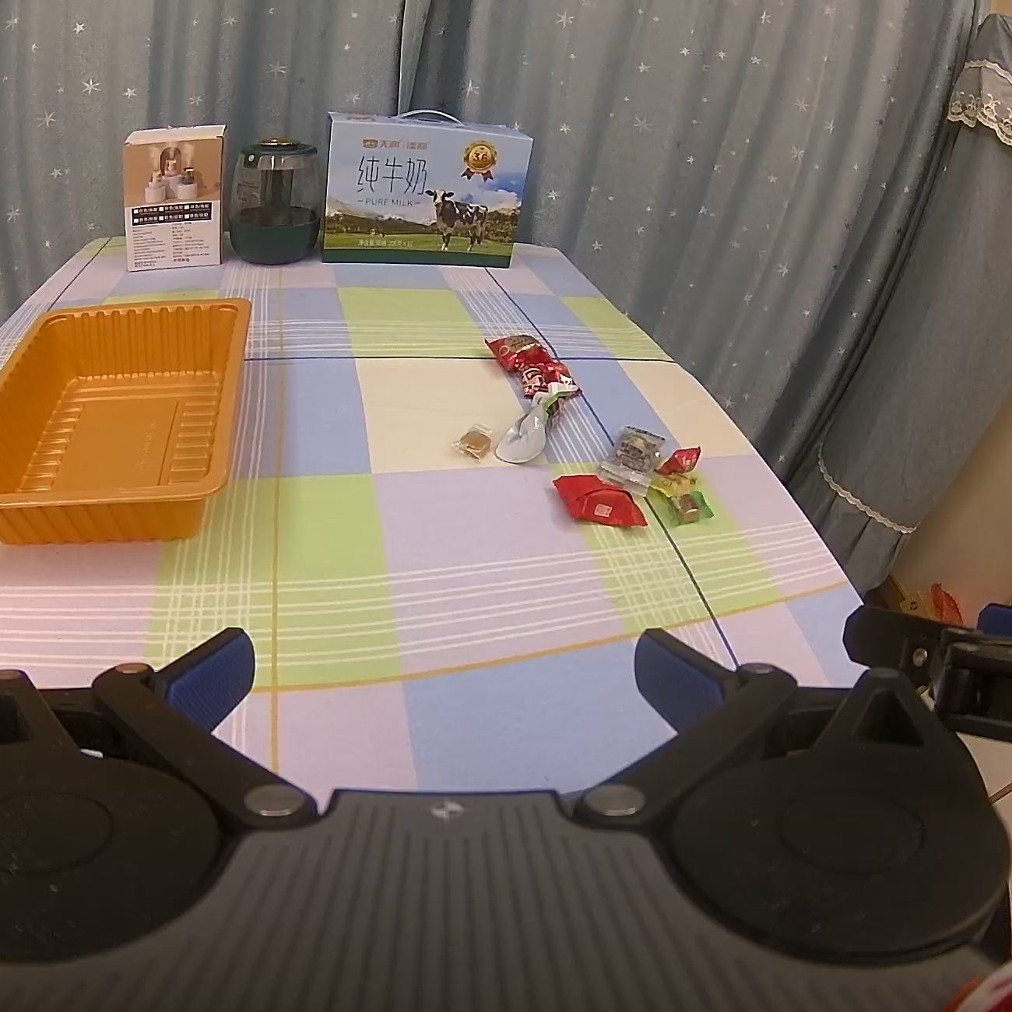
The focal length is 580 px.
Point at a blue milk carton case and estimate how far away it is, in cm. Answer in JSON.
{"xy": [424, 202], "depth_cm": 71.7}
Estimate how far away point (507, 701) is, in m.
0.311
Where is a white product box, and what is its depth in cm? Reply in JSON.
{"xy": [174, 199], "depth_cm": 62.3}
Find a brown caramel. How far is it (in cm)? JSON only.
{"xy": [472, 445], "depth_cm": 46.6}
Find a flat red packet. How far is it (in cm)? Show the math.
Position in the image: (599, 500)
Edges: (557, 494), (637, 506)
Size in the image = sqrt((637 - 557)^2 + (506 - 494)^2) = 81 px
Actual size ≈ 6.2 cm
Distance = focal length * actual size / size in the image = 580 * 6.2 / 81 = 44.4 cm
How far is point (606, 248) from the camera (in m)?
1.027
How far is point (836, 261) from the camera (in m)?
1.013
